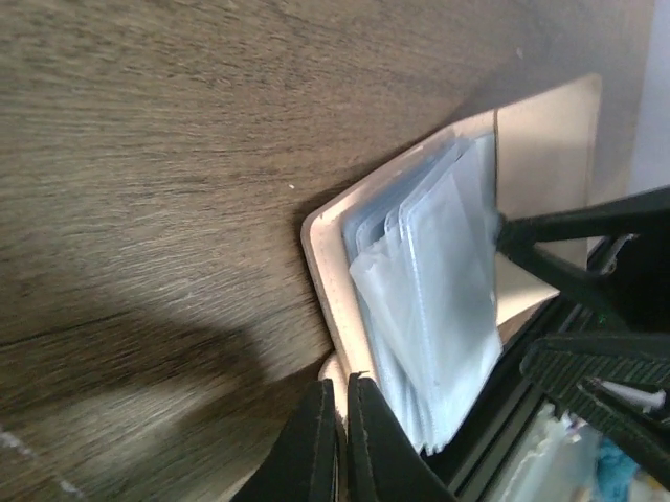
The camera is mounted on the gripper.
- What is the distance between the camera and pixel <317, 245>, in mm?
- That's 99 mm.
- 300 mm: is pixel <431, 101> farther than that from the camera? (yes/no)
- no
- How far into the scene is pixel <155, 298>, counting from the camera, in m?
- The camera is 0.075 m from pixel <155, 298>.
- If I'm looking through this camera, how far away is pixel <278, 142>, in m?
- Its depth is about 0.092 m.
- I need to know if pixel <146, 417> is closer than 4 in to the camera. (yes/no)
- yes
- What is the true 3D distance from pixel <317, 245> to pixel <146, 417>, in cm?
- Somewhere around 5.1 cm.
